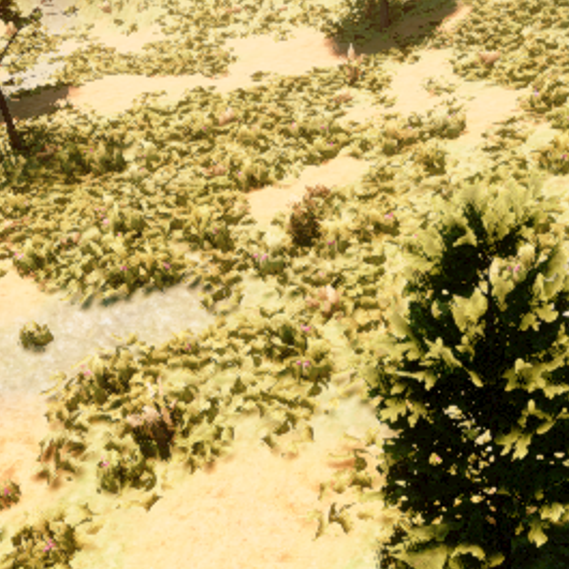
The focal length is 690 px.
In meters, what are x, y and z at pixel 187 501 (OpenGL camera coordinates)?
(-1.06, -2.44, -7.52)

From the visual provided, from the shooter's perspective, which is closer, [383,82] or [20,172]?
[20,172]

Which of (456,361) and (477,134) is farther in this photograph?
(477,134)

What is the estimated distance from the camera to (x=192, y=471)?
7855 millimetres

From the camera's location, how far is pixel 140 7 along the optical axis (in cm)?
2379

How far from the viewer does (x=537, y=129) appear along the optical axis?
11044mm

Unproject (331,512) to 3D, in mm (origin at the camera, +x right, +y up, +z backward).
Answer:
(498, -2358, -6825)

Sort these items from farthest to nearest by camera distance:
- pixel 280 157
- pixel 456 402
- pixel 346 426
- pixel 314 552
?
1. pixel 280 157
2. pixel 346 426
3. pixel 314 552
4. pixel 456 402

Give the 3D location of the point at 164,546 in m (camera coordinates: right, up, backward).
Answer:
(-1.24, -2.76, -7.02)

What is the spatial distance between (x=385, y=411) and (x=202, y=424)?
13.7 ft

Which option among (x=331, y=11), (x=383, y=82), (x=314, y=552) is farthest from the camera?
(x=331, y=11)

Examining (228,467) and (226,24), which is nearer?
(228,467)

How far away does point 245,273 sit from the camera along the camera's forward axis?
10.3 meters

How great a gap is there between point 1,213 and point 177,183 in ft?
10.3

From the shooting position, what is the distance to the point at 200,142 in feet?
46.4

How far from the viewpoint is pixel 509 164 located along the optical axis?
10383 millimetres

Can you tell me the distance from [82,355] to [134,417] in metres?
2.05

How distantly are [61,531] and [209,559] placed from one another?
1.65 meters

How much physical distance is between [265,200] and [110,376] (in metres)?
4.13

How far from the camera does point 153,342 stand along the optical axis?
9699mm

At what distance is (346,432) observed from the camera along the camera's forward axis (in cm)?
768

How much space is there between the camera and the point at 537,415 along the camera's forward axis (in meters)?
4.03

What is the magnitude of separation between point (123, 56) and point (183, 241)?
11618 mm
